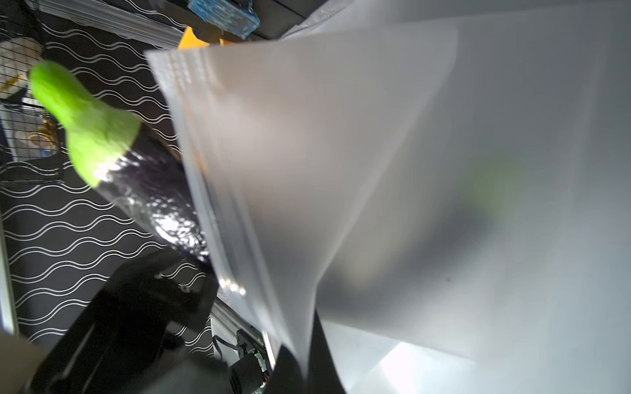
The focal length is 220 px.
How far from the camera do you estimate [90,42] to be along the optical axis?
0.524m

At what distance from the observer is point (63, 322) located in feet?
1.565

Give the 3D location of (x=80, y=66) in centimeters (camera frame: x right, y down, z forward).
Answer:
(-52.3, -27.3, 51.0)

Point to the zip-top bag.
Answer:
[306, 153]

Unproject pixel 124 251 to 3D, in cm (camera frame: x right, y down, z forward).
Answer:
(-45.5, 13.6, 55.3)

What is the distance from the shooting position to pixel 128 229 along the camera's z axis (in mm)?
560

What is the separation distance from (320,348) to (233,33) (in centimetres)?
34.7

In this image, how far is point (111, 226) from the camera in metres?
0.539

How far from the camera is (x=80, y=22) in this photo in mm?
512

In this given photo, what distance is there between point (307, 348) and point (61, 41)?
77.9 cm

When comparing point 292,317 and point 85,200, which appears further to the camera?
point 85,200

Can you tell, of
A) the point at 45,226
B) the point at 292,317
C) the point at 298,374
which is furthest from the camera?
the point at 45,226

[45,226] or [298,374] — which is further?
[45,226]

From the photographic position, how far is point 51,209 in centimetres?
47.2

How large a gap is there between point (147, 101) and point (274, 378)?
737mm

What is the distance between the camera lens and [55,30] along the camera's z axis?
0.485 m

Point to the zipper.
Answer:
(205, 191)

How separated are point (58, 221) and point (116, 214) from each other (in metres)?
0.097

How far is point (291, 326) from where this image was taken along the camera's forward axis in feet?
0.258
